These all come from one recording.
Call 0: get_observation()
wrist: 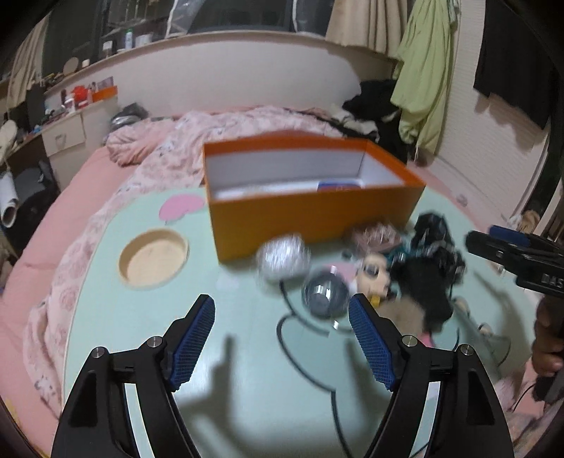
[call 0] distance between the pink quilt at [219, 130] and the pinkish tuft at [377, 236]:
614mm.
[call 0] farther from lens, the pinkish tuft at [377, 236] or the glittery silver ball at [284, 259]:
The pinkish tuft.
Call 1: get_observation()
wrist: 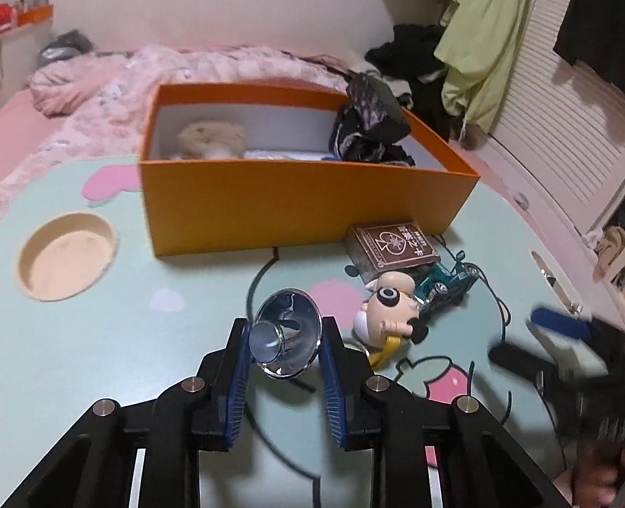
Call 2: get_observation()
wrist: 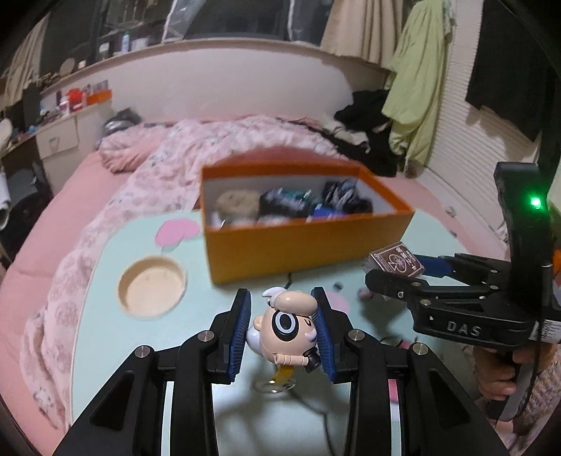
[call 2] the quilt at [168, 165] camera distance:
577mm.
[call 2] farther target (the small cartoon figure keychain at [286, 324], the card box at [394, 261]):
The card box.
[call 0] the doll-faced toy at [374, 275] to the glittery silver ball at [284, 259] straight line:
70mm.
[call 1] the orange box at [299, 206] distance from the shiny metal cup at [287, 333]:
81mm.
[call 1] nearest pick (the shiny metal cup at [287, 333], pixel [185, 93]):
The shiny metal cup at [287, 333].
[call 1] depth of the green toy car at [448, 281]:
169mm.
